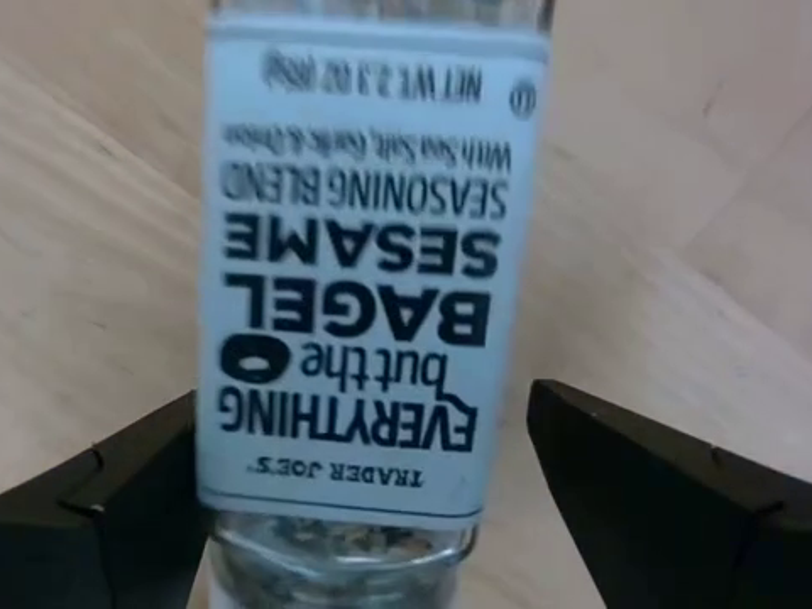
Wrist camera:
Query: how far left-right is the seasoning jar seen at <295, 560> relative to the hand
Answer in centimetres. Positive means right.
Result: -1.5
